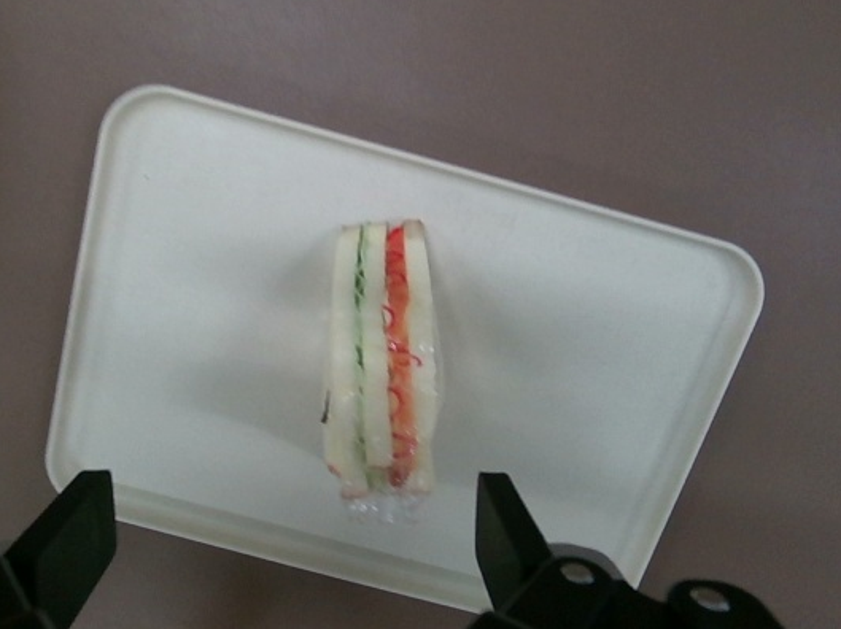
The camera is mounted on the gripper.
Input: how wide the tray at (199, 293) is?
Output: 26.8 cm
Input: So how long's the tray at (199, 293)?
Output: 38.5 cm
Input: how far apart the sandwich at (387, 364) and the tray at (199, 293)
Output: 12.7 cm
